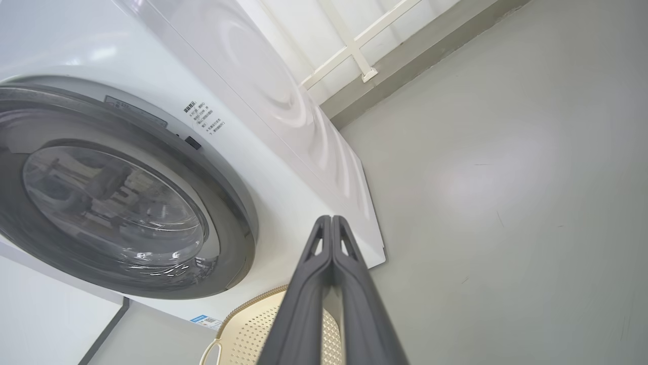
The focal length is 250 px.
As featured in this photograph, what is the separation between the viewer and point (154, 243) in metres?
0.497

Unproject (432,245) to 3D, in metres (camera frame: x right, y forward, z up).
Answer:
(0.225, 0.503, -0.133)

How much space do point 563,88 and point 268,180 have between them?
673 mm

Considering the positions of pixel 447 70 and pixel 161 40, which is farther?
pixel 447 70

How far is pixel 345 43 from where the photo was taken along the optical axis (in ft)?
3.190

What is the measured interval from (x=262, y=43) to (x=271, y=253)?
454 millimetres

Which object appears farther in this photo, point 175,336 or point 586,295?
point 175,336

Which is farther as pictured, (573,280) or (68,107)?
(573,280)

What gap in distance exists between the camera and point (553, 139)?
18.71 inches

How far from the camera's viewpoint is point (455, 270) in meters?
0.442

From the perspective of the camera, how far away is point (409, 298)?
0.463 meters

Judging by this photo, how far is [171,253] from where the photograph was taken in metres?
0.491

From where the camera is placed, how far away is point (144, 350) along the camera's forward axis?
95.5 cm

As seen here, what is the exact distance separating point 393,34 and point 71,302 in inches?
79.54

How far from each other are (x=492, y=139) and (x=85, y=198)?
2.713 feet

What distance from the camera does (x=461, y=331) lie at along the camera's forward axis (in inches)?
14.89

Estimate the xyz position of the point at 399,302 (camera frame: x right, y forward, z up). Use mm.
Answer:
(147, 471, -235)

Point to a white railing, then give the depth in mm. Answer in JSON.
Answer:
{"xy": [354, 45], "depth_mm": 971}
